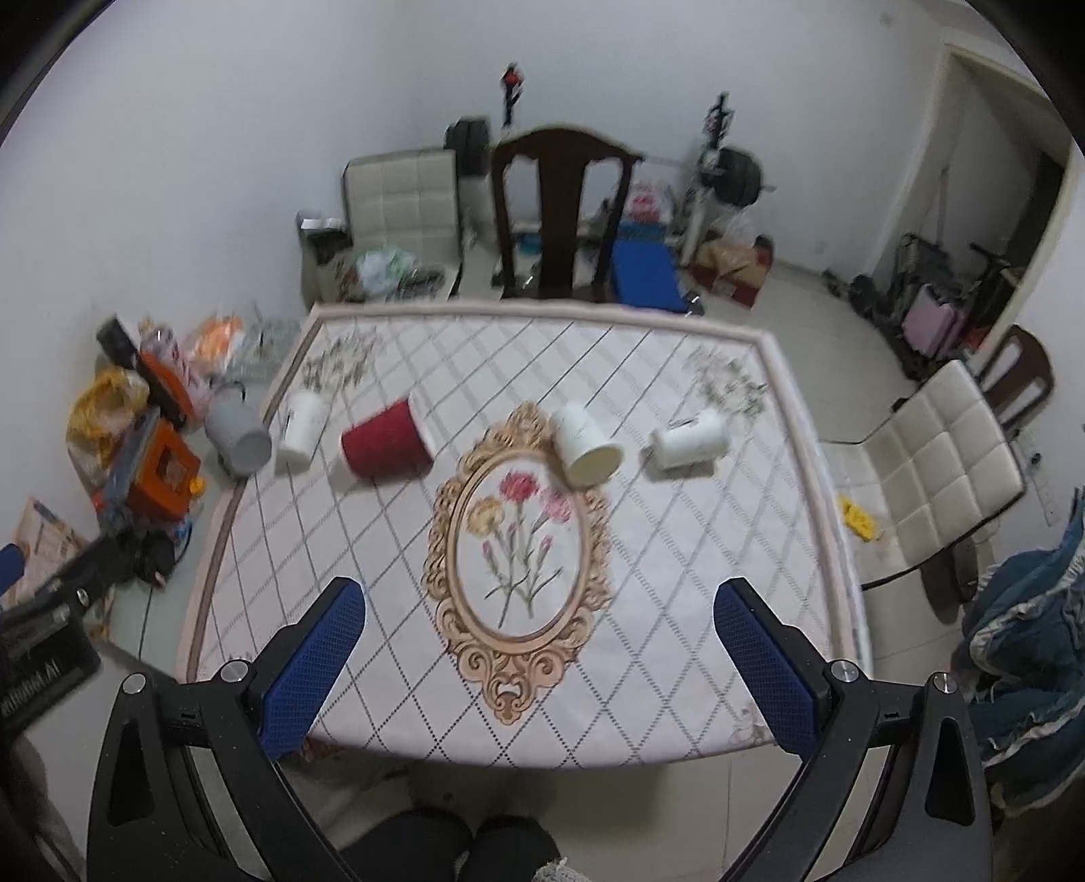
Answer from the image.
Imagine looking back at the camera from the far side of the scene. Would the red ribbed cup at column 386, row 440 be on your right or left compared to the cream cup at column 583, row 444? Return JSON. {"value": "right"}
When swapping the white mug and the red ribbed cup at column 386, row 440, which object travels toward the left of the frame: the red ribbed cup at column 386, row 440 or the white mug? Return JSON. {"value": "the white mug"}
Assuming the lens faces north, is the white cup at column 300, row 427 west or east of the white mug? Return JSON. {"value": "west"}
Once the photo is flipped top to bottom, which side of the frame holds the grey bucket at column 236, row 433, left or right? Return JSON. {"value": "left"}
